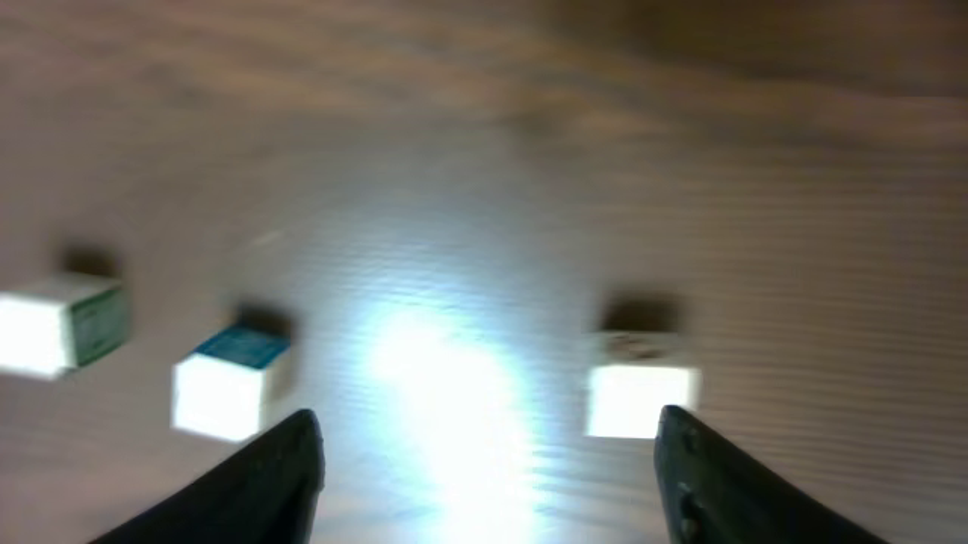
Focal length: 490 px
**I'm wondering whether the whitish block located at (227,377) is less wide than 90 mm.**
Yes.

